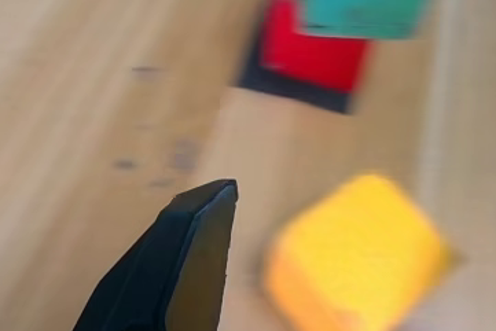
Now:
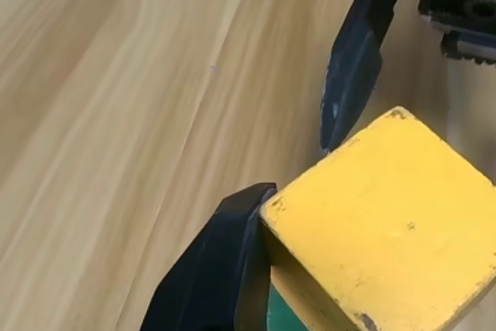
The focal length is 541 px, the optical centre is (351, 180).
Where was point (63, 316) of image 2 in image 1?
out of view
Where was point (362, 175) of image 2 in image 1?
moved
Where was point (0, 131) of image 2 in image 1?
out of view
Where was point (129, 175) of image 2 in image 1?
out of view
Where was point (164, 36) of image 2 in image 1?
out of view
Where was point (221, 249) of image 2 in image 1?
on the gripper
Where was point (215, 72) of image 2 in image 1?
out of view
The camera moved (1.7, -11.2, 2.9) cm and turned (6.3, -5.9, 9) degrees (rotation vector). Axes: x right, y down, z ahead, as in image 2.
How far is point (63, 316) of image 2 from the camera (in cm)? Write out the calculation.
Match in image 1: out of view, so can't triangulate
Depth by eye ≈ 22.4 cm
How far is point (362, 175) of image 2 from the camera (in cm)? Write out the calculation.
Match in image 1: it moved, so can't triangulate
Depth by eye ≈ 9.8 cm
